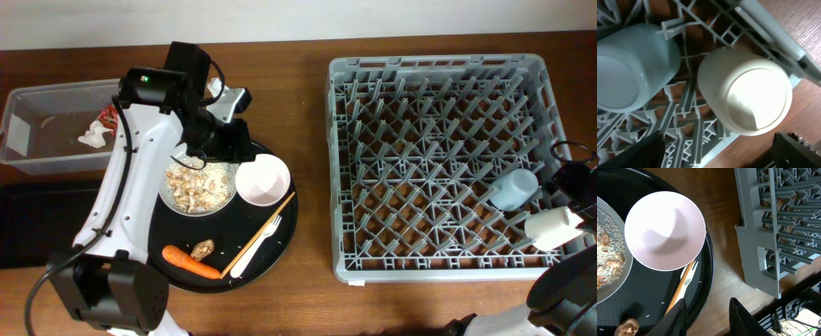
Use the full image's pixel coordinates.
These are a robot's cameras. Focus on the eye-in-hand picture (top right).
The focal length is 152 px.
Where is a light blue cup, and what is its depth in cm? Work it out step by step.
Pixel: (622, 70)
Endpoints: (610, 35), (645, 103)
Span in the image = √((645 − 610)² + (103 − 35)²) = 76 px
Actual span ≈ 6.1 cm
Distance = focal length × actual span / span in the image = 152 × 6.1 / 76 = 12.2 cm
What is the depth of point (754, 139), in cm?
29.6
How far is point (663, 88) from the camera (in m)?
0.217
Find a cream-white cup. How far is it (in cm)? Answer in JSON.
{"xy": [748, 93], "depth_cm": 10.7}
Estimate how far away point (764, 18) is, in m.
0.109
